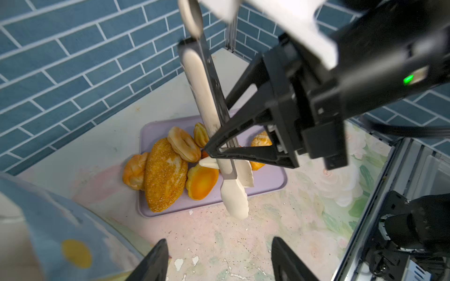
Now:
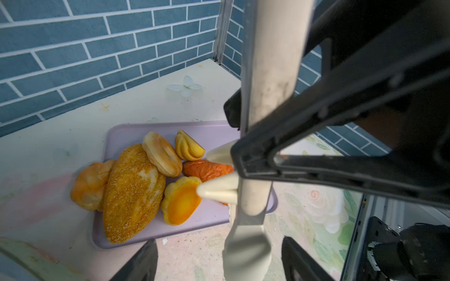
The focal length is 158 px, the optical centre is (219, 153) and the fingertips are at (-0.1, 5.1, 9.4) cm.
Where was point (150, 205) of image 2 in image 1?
[177, 184]
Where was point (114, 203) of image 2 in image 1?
[152, 183]
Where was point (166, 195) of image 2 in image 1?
[189, 176]
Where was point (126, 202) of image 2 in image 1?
[159, 183]
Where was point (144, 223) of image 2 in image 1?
[174, 198]
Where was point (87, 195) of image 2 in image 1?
[133, 179]
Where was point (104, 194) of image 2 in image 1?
[144, 177]
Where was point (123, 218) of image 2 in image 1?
[159, 194]
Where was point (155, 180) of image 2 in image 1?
[179, 165]
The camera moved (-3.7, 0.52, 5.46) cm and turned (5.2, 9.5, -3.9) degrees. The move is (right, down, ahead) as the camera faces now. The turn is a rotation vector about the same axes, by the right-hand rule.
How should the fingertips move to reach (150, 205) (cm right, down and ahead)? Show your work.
Match in image 1: (177, 184)
Lens distortion: small
Corrected for the turn = (177, 184) rotated by (-5.2, -9.5, 3.9) degrees = (143, 198)
Disparity in x = 143 - 150 = -7 px, too small to triangulate
Estimated depth ~ 26.7 cm
Right of the camera ~ -11.6 cm
Down from the camera ~ 8.2 cm
Offset = (right, down, depth) - fingertips = (-11.6, 8.2, 26.7) - (-0.1, 5.1, 9.4) = (-11.5, 3.1, 17.3) cm
Between the fingers? no
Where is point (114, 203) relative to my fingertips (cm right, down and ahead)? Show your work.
Match in image 1: (152, 183)
Lens distortion: small
Corrected for the turn = (152, 183) rotated by (-5.2, -9.5, 3.9) degrees = (114, 196)
Disparity in y = 196 - 203 = -7 px, too small to triangulate
Estimated depth ~ 24.2 cm
Right of the camera ~ -16.0 cm
Down from the camera ~ 7.1 cm
Offset = (right, down, depth) - fingertips = (-16.0, 7.1, 24.2) - (-0.1, 5.1, 9.4) = (-15.9, 2.0, 14.8) cm
Between the fingers? no
